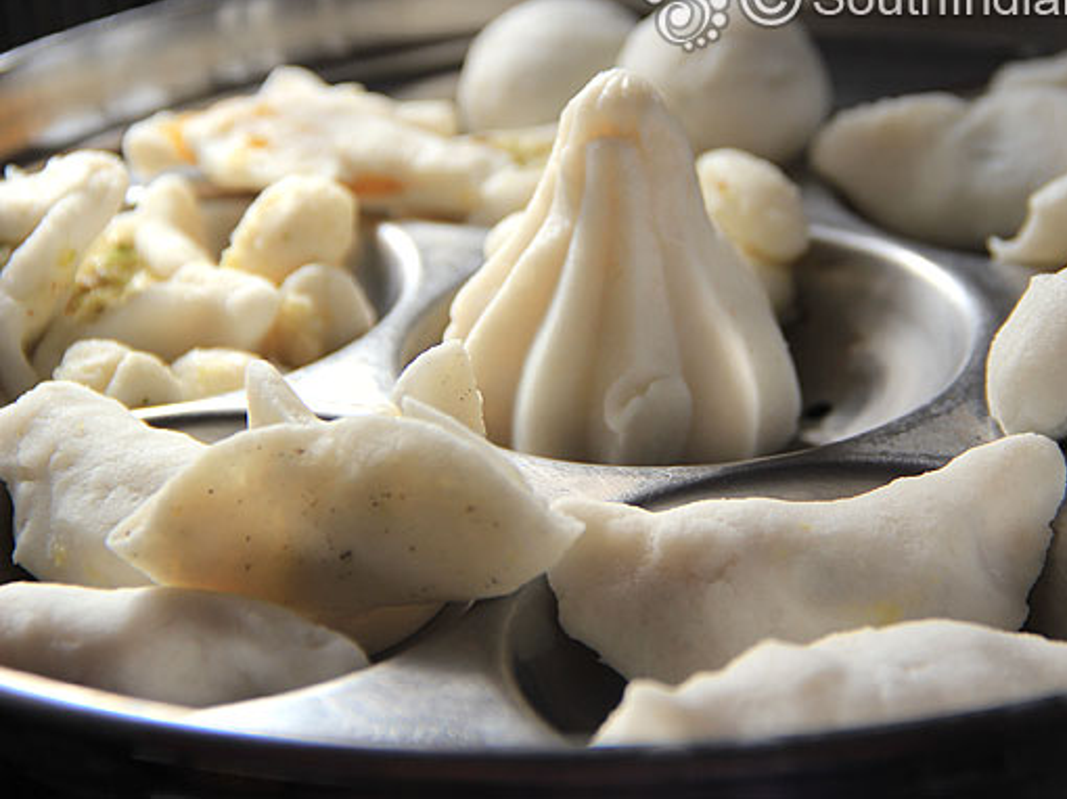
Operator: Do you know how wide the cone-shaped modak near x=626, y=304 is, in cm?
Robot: 5.2 cm
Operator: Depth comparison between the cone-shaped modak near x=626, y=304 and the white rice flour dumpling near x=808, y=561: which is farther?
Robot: the cone-shaped modak
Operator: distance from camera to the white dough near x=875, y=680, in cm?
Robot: 25.0 cm
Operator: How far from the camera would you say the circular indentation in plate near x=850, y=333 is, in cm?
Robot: 37.9 cm
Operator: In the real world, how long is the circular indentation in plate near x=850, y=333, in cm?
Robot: 8.9 cm
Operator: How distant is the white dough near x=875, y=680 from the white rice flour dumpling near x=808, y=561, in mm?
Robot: 31 mm
